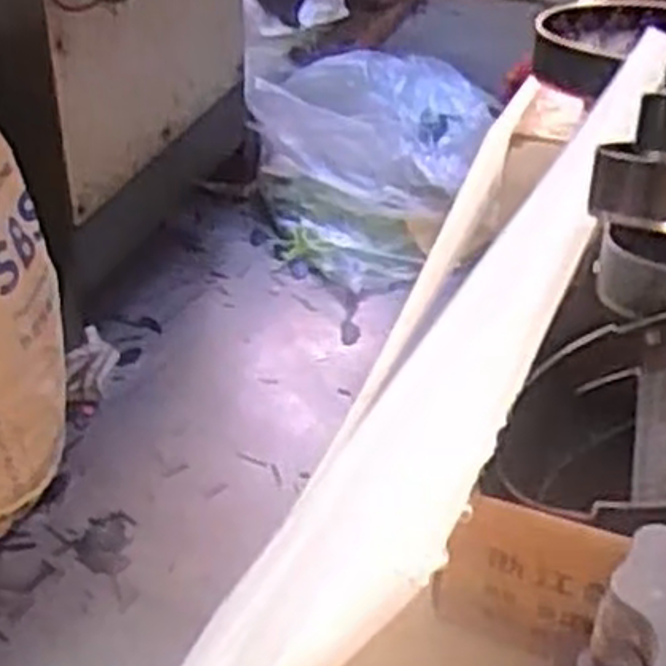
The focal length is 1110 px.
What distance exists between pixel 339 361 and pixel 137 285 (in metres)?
0.387

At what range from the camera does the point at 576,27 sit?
0.866 m

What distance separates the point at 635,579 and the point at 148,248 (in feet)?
5.384

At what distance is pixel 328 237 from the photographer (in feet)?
6.672

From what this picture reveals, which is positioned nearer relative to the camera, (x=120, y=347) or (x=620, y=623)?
(x=620, y=623)

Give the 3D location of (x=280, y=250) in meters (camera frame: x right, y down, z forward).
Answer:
(-0.098, -0.150, 2.034)

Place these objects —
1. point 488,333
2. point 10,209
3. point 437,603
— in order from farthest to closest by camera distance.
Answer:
point 10,209 → point 488,333 → point 437,603

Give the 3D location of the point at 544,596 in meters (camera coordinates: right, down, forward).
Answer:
(0.095, 0.120, 0.513)

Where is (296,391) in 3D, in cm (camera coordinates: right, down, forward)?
(-6.0, 9.3, 175.5)

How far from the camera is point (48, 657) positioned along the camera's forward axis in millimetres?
1342

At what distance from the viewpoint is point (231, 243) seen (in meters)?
2.048

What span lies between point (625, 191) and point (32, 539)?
1.145 m

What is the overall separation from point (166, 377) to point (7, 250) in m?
0.451

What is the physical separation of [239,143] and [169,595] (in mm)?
1046

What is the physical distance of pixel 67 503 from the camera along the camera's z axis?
5.044 ft

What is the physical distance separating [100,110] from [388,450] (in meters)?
0.784

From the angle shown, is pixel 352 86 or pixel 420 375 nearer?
pixel 420 375

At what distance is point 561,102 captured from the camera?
0.869m

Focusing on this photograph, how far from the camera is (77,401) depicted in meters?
1.688

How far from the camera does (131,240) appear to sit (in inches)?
77.61

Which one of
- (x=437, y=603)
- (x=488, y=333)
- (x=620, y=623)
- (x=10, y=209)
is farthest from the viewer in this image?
(x=10, y=209)

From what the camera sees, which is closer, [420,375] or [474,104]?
[420,375]

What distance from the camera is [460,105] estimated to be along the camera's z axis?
221.2cm
